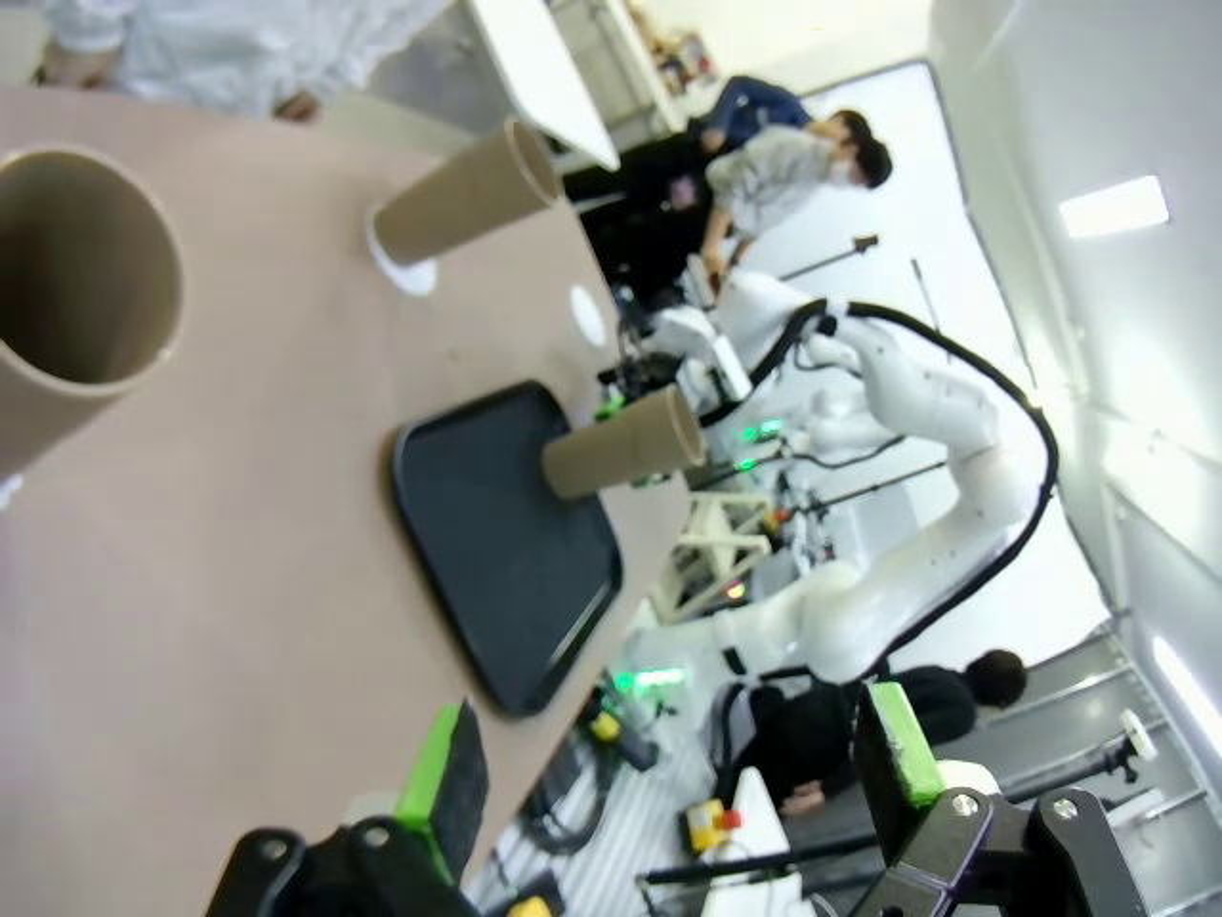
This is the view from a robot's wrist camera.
1. I'm wondering whether the cup at 652,438 is less wide than 30 millimeters.
nope
2. The cup at 652,438 — how long is it?
171 millimeters
3. Please report the distance between the lens and the cup at 652,438.
699 millimeters
